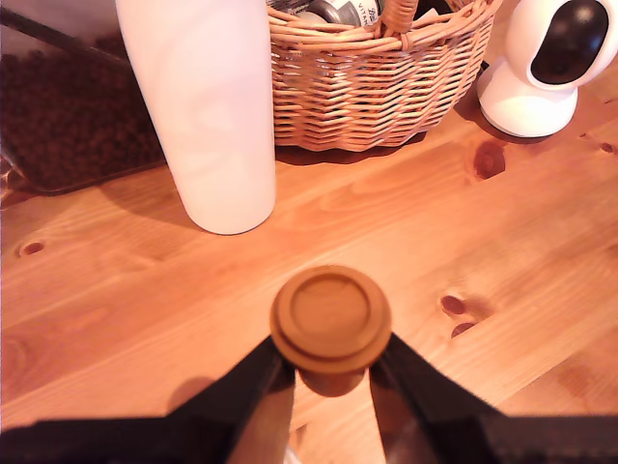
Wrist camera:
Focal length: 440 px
How much is the width of the brown coffee capsule located at (331,311)?
Options: 25 mm | 12 mm
25 mm
